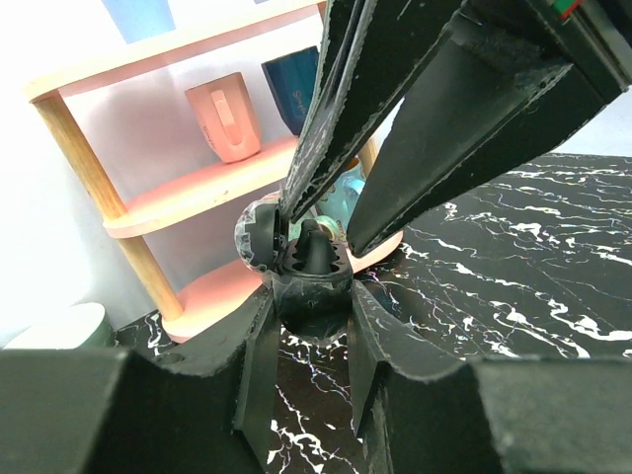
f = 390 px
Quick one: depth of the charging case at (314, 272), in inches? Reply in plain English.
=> In camera coordinates, the charging case at (314, 272) has a depth of 4.4 in.
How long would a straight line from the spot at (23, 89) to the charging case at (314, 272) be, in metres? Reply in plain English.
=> Measured point to point, the spot at (23, 89) and the charging case at (314, 272) are 0.445 m apart.
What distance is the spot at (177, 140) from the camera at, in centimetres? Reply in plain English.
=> In camera coordinates, the spot at (177, 140) has a depth of 60.4 cm.
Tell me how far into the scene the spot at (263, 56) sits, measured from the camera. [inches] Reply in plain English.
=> Seen from the camera, the spot at (263, 56) lies at a depth of 25.1 in.
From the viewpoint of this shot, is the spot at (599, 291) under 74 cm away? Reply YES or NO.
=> YES.
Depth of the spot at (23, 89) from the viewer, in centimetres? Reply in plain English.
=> The distance between the lens and the spot at (23, 89) is 39.4 cm.
